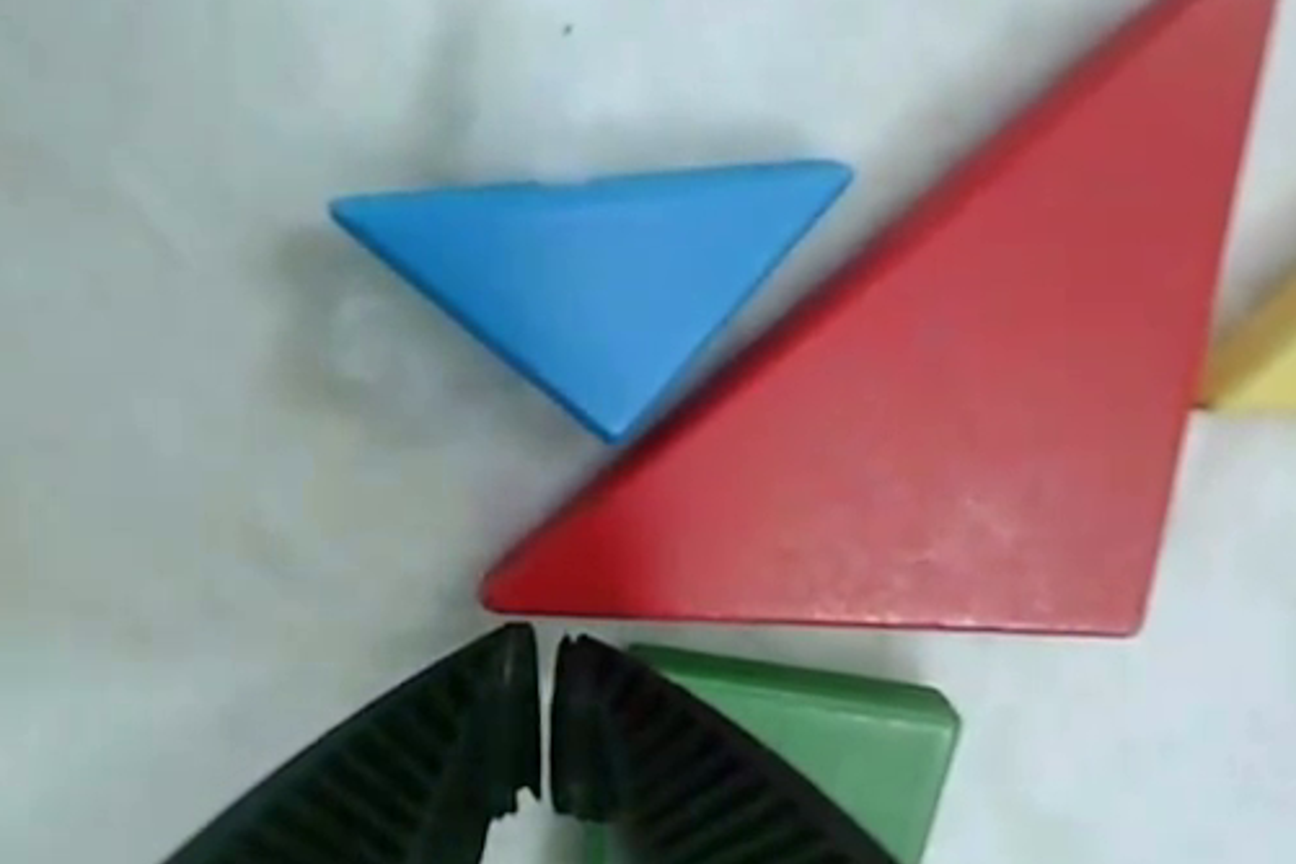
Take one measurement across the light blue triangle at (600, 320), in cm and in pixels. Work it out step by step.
Actual span ≈ 2.4 cm
Endpoints: (590, 182), (610, 437)
Apparent span = √((610 - 590)² + (437 - 182)²) = 256 px
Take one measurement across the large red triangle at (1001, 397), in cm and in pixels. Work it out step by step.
Actual span ≈ 4.6 cm
Endpoints: (869, 244), (1152, 573)
Apparent span = √((1152 - 869)² + (573 - 244)²) = 434 px
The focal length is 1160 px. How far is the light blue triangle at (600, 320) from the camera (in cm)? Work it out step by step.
Distance = focal length × actual span / apparent span = 1160 × 2.4 / 256 = 10.9 cm
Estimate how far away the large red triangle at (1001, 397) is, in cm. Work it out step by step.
Distance = focal length × actual span / apparent span = 1160 × 4.6 / 434 = 12.3 cm
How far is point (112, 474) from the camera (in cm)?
11.9
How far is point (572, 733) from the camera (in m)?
0.117
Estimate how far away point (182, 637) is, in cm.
12.5
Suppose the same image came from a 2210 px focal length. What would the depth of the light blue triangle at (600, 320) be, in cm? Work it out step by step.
Distance = focal length × actual span / apparent span = 2210 × 2.4 / 256 = 20.7 cm
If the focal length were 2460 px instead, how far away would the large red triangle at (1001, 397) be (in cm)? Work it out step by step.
Distance = focal length × actual span / apparent span = 2460 × 4.6 / 434 = 26.1 cm
